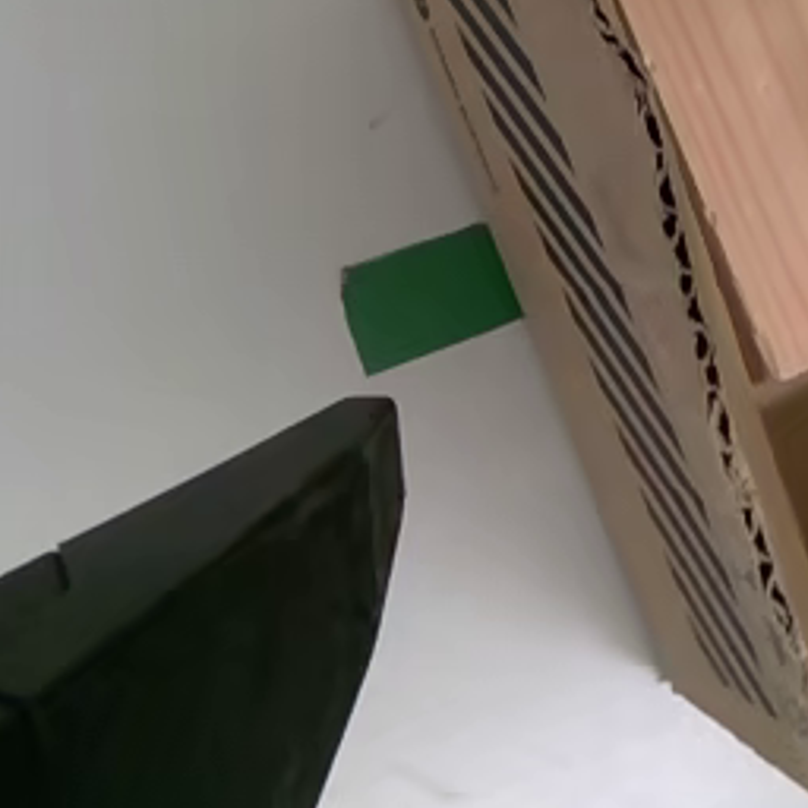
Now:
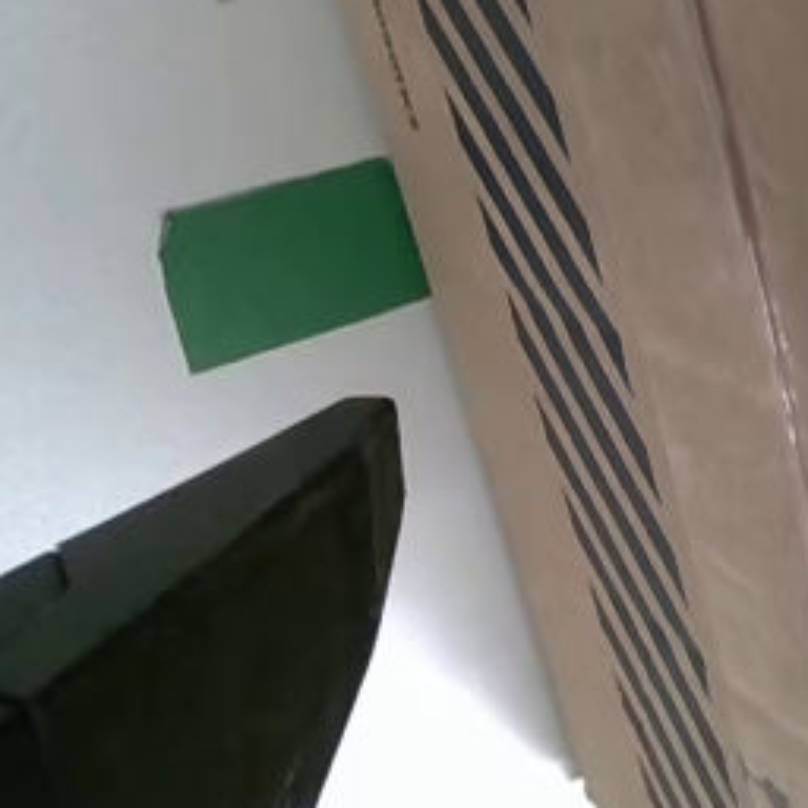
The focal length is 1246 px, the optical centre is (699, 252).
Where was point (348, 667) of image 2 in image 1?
on the gripper
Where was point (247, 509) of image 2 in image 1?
on the gripper
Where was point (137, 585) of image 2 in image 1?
on the gripper
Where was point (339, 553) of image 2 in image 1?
on the gripper
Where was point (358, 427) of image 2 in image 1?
on the gripper
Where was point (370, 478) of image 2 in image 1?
on the gripper
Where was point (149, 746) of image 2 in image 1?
on the gripper
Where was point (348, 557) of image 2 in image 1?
on the gripper
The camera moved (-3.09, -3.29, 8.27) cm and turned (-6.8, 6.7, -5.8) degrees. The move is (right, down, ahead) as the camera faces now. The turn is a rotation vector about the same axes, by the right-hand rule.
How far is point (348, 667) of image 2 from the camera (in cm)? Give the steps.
Same point in image 1: it moves with the camera, so can't triangulate
Depth ≈ 9.4 cm
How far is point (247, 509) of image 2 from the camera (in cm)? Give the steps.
Same point in image 1: it moves with the camera, so can't triangulate
Depth ≈ 8.0 cm
